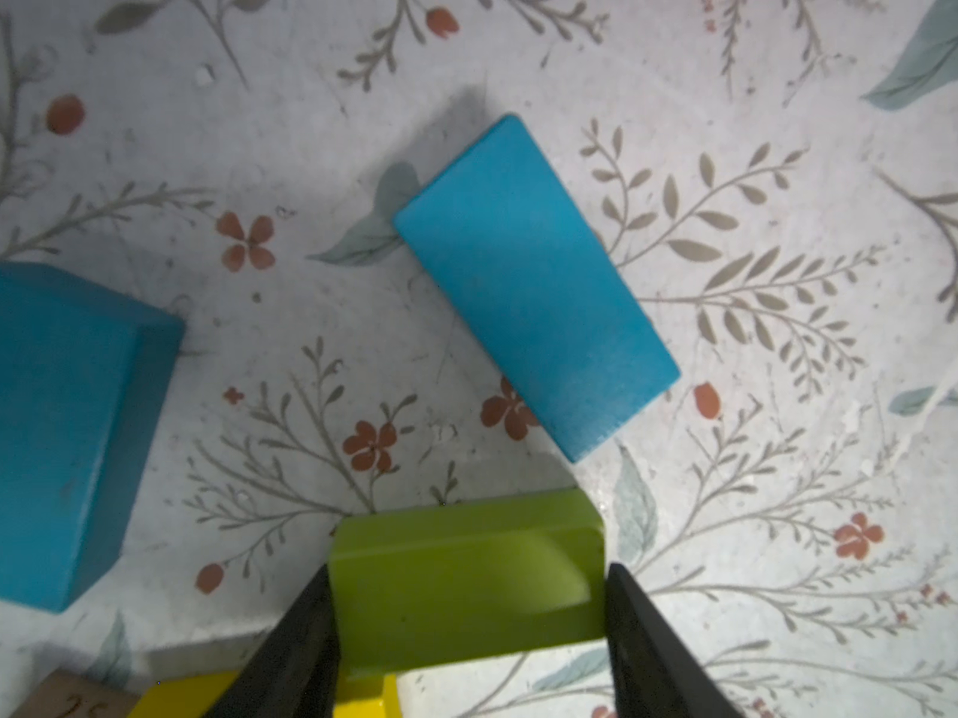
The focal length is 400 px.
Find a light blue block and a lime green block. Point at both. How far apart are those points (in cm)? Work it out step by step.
Light blue block: at (494, 228), depth ≈ 7.5 cm
Lime green block: at (478, 579), depth ≈ 8.6 cm
Gap across the image ≈ 6.7 cm
Depth gap = 8.6 - 7.5 = 1.1 cm
Distance = sqrt(gap across the image^2 + depth gap^2) = sqrt(6.7^2 + 1.1^2) = 6.8 cm
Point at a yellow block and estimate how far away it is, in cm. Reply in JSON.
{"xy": [170, 691], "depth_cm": 9.7}
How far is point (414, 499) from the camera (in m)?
0.098
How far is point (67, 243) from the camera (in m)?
0.082
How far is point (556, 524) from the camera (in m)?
0.088
